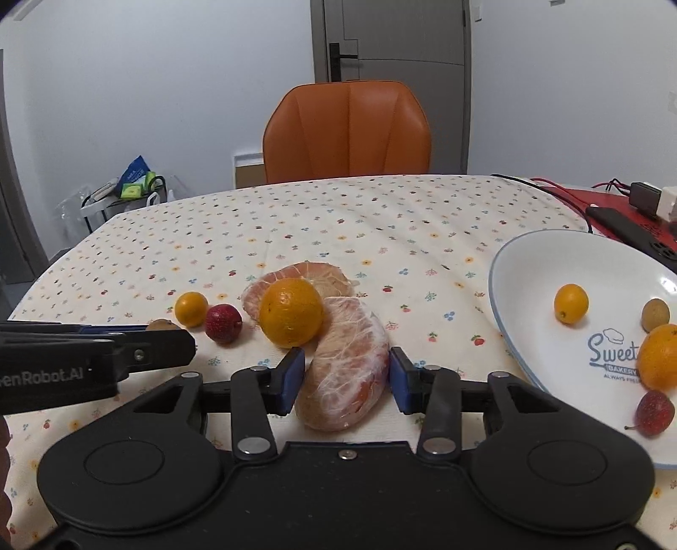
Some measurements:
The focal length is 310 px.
Which is the closer of the two, the white plate seen at (529, 271) or the kumquat seen at (571, 303)? The kumquat.
Judging from the image, how far is the kumquat seen at (571, 303) from the white plate seen at (529, 271)? 0.039 m.
Estimate how far from the lens point (407, 277) is. 0.230 m.
Which one's further back, point (141, 94) or point (552, 377)? Point (141, 94).
Point (200, 346) or point (289, 41): which one is farther away from the camera? Point (289, 41).
If you stretched a string from point (552, 377) straight to point (200, 346), how long would it be? 0.210 m.
camera to point (464, 120) distance pls 1.589 m.
What's the distance to point (197, 35) from the camera position? 1.207 m.
